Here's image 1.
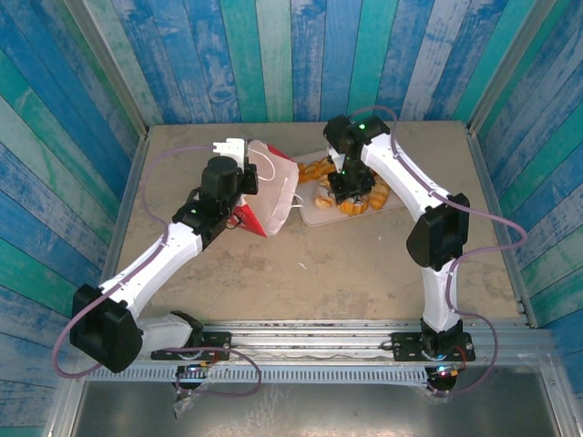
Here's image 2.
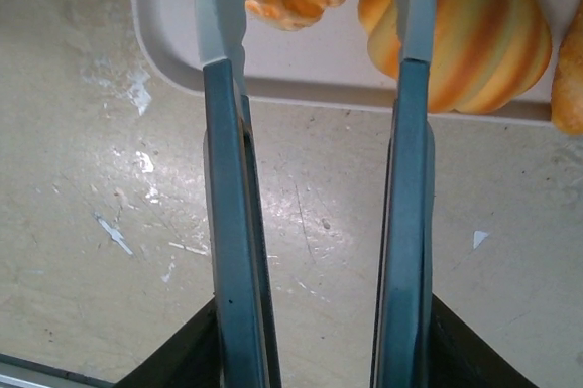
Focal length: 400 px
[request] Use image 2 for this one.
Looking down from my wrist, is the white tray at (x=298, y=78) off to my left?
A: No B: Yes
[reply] B: Yes
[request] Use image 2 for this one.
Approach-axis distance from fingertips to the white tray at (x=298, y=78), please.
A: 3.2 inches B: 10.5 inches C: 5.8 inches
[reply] C: 5.8 inches
